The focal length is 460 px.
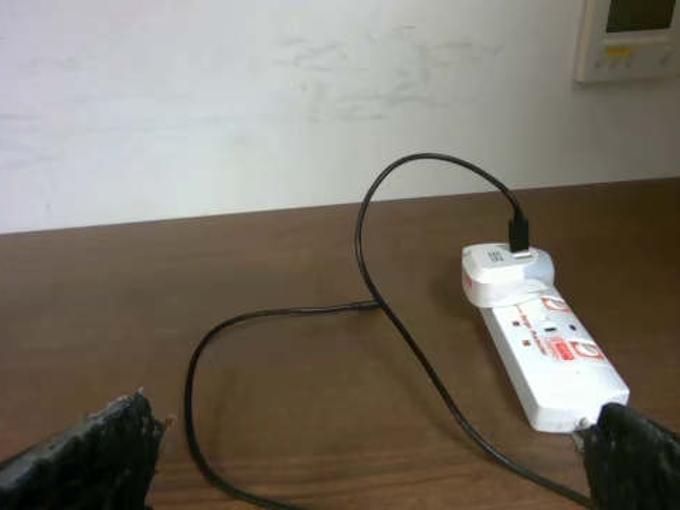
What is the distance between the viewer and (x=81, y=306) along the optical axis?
466 mm

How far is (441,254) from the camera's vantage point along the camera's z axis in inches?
19.24

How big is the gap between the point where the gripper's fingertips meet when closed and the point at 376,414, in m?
0.230

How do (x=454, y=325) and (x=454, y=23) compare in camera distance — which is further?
(x=454, y=23)

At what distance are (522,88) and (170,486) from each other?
55.1 centimetres

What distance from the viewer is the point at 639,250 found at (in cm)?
46.1

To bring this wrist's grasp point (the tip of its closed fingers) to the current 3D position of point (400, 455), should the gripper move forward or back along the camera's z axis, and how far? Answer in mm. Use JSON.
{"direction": "forward", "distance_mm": 186}

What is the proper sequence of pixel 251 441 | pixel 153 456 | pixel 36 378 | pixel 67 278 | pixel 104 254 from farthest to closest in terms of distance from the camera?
1. pixel 104 254
2. pixel 67 278
3. pixel 36 378
4. pixel 251 441
5. pixel 153 456

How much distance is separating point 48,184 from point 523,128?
0.610 meters

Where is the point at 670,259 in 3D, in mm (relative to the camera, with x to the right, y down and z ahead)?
(338, 5, 440)

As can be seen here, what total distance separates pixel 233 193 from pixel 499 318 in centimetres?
40.0

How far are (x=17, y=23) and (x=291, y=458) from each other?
0.539 meters

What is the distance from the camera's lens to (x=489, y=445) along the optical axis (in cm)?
27.2

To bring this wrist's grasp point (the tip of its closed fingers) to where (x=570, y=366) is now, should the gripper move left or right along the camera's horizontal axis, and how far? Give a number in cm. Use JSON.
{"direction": "right", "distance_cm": 14.7}

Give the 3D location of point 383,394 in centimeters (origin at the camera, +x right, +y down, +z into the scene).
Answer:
(3.1, 9.9, 32.6)

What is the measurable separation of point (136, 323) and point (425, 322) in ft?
0.856

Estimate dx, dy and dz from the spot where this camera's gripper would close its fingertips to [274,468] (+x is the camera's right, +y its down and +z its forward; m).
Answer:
(-0.047, 0.095, 0.189)

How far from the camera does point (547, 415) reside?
0.277 metres

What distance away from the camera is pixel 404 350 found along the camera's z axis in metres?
0.364

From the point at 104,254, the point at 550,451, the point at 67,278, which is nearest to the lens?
the point at 550,451

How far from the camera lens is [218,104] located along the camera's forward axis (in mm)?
561

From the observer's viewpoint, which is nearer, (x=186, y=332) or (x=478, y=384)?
(x=478, y=384)

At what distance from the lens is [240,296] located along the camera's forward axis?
45.4cm

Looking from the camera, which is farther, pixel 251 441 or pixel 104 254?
pixel 104 254

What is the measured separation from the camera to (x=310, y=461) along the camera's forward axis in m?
0.285

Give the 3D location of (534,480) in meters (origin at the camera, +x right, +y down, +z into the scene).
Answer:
(0.112, 0.130, 0.255)

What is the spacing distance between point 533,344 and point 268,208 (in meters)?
0.409
